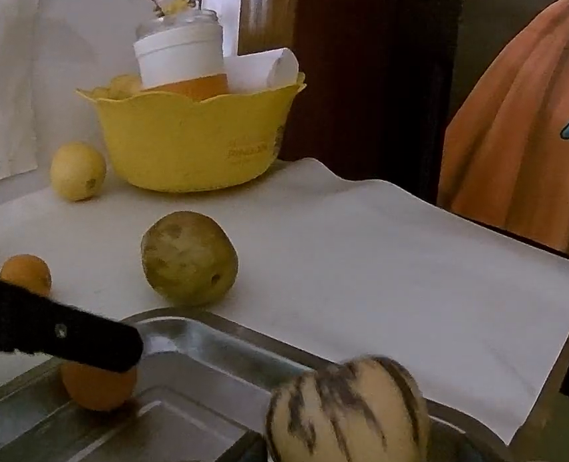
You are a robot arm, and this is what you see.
Operator: Verify: the orange at column 99, row 386 has smaller depth from the camera than the striped cream melon at column 349, row 437. Yes or no?
Robot: no
Operator: Range to the spot at column 239, row 163? (in centimeters)
Robot: 43.8
Operator: Estimate how far from the lens the spot at column 325, row 354 is. (in centimeters)
Robot: 24.7
Operator: Would you say the spot at column 493, row 170 sits under 34 cm away from the camera? Yes or no?
Robot: no
Operator: Range to the spot at column 189, row 21? (in centimeters)
Robot: 41.8
Operator: The spot at column 418, row 37 — depth? (in centimeters)
Robot: 63.6
Operator: Can you tell how far the spot at column 168, row 449 is from the camera? (in centimeters)
Robot: 18.2
Operator: Report the depth value at the spot at column 74, row 94. (in centimeters)
Robot: 48.4
